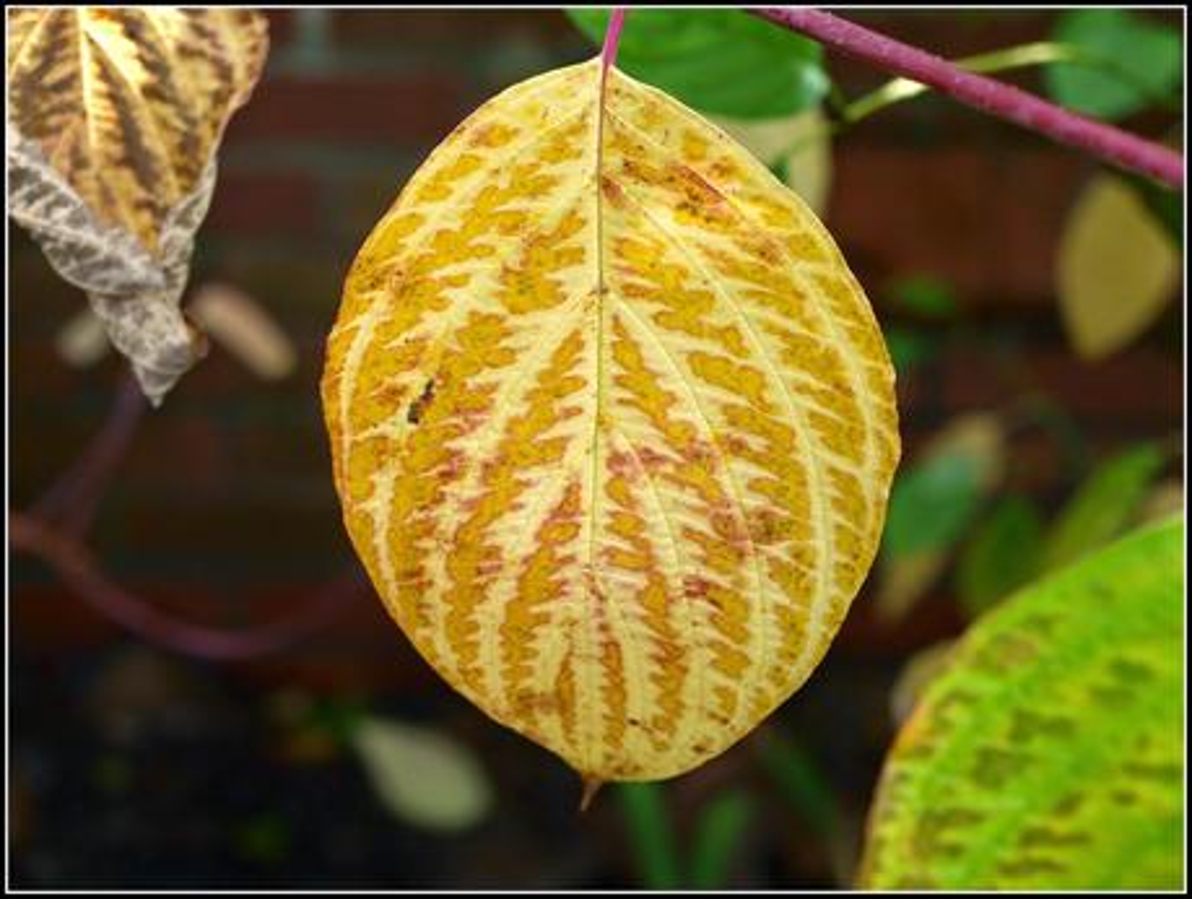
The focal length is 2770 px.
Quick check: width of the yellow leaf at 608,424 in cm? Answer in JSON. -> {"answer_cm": 6.3}
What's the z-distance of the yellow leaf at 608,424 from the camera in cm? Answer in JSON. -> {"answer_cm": 31.4}
